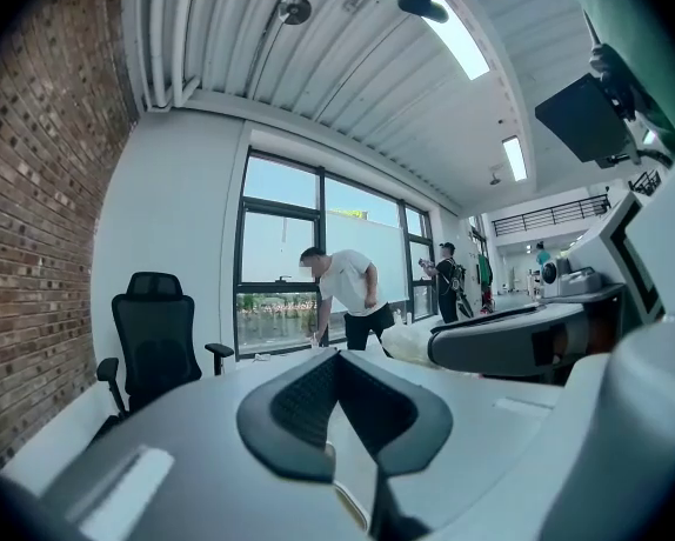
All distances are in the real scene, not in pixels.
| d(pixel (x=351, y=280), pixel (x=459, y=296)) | 2.13 m |
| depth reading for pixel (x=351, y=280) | 1.48 m |
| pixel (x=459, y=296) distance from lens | 2.50 m |
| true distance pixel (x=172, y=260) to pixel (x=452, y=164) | 3.78 m |
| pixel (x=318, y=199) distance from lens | 2.08 m |
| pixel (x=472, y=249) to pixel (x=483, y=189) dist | 1.39 m |
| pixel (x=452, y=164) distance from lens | 2.36 m |
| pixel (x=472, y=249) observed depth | 3.07 m |
